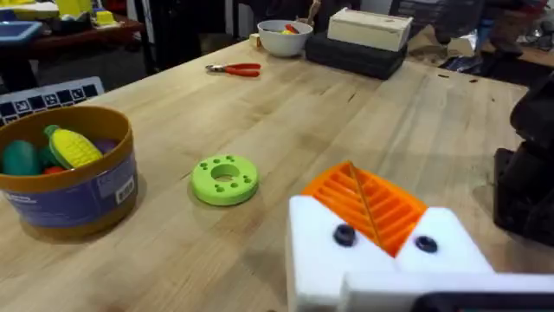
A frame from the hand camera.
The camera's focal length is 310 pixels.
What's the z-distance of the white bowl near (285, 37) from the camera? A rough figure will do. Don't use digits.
eight hundred five millimetres

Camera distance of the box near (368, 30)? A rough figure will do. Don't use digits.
seven hundred seventy-four millimetres

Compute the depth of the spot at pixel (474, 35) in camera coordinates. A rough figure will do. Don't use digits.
one thousand five hundred eighty-two millimetres

